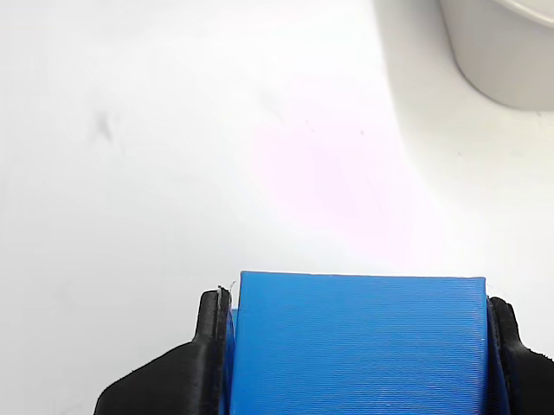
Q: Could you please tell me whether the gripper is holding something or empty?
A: The gripper is holding something between its fingers.
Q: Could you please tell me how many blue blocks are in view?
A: One blue block
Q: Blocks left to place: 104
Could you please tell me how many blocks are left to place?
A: 104 blocks
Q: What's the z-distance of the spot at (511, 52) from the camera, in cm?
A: Approximately 27.1 cm
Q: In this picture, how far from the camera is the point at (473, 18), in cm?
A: Approximately 27.9 cm
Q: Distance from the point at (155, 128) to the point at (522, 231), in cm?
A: Approximately 19.0 cm
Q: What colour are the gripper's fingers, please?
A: Black
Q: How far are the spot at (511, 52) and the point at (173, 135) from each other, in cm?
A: Approximately 17.5 cm
